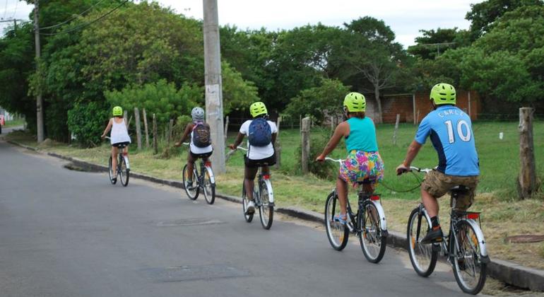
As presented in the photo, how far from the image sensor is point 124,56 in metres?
36.6

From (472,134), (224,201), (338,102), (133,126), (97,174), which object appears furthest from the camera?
(338,102)

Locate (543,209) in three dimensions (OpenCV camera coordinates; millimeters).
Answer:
(3492, 786, 10219)

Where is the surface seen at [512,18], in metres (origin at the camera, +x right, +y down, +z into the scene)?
(19.03, -10.31, 62.88)

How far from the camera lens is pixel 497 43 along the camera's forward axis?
192 ft

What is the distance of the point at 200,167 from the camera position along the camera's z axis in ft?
48.5

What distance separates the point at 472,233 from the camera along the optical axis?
686cm

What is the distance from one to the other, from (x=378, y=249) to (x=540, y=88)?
153 ft

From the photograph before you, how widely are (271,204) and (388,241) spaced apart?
197cm

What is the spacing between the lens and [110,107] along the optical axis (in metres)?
36.3

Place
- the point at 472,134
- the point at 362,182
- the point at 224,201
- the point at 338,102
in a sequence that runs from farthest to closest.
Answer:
the point at 338,102
the point at 224,201
the point at 362,182
the point at 472,134

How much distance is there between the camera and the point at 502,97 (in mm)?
53562

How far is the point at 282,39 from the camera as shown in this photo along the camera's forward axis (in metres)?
66.2

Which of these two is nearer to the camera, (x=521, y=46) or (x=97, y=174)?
(x=97, y=174)

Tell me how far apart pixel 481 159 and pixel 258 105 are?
577 inches

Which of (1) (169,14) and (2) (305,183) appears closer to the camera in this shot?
(2) (305,183)

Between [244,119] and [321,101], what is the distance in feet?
25.8

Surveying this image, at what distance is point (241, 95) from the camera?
144 ft

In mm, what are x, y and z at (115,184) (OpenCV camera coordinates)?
(-3725, 866, 18922)

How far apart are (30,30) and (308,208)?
36.7 m

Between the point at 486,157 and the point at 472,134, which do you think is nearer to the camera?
the point at 472,134

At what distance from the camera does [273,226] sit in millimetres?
11602

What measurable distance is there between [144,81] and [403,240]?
29.4 m
